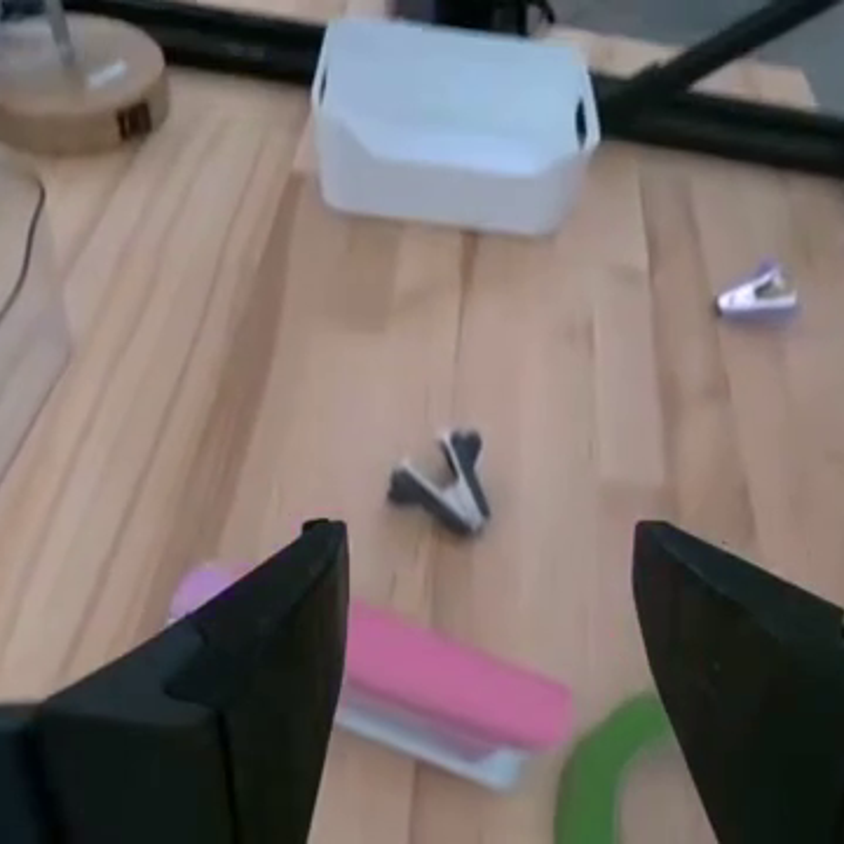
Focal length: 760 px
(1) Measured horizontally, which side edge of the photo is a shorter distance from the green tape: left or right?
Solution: right
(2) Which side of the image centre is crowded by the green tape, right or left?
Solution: right
